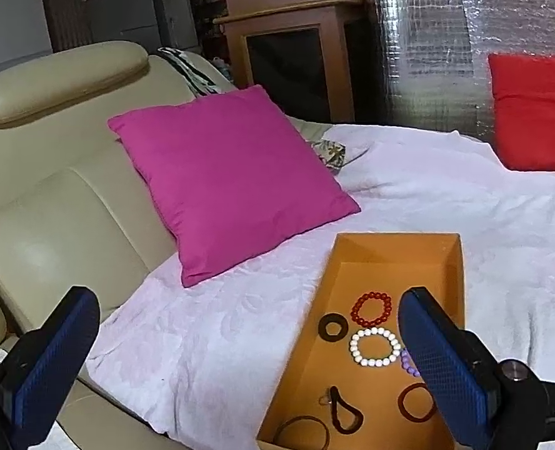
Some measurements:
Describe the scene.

An orange tray holding bracelets and other small loops sits on a white cloth, between two blue-padded gripper fingers. A magenta cushion leans on a cream padded backrest to the left, and a red cushion is at the upper right. Wooden furniture and a shiny silver surface are in the background.

What's the distance from my viewpoint to the orange wooden tray at (303, 380)?

around 45.2 cm

What is the depth value of the silver foil panel at (502, 24)?

around 93.0 cm

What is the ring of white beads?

It looks like a beaded bracelet.

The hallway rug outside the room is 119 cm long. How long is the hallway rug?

The hallway rug is 119 cm long.

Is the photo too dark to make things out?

No, the scene is lit well enough to see the objects clearly.

